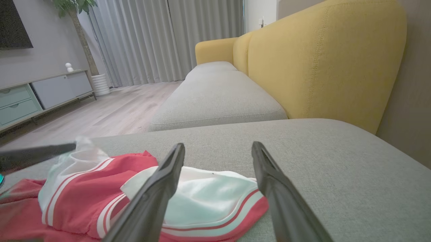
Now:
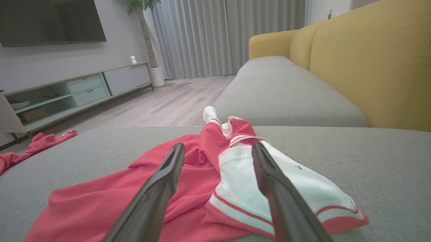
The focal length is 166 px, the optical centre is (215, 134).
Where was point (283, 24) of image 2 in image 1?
[226, 31]
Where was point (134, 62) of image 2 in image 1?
[70, 69]
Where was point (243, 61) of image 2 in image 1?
[192, 67]
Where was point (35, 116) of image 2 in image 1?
out of view
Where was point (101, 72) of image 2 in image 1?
[29, 82]
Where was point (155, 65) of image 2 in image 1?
[97, 72]
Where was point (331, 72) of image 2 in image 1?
[262, 75]
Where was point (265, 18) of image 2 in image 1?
[209, 25]
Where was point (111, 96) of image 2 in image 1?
[43, 109]
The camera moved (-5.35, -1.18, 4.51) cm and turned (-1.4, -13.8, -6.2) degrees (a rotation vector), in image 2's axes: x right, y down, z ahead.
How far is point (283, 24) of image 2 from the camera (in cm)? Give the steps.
Match in image 1: (226, 31)
Lens distortion: small
Without the rotation = (226, 31) rotated by (1.4, 13.8, 6.2) degrees = (281, 23)
Shift in x = 281 − 283 = -2 px, too small to triangulate
Estimated depth ≈ 296.5 cm
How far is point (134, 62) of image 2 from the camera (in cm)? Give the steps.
Match in image 1: (70, 69)
Lens distortion: too large to triangulate
Estimated depth ≈ 282.0 cm
